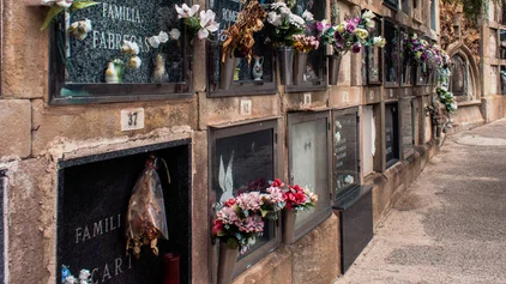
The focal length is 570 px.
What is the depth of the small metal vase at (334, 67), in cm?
513.7
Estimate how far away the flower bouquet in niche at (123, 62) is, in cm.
246.8
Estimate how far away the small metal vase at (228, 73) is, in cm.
323.6
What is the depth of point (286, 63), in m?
4.129
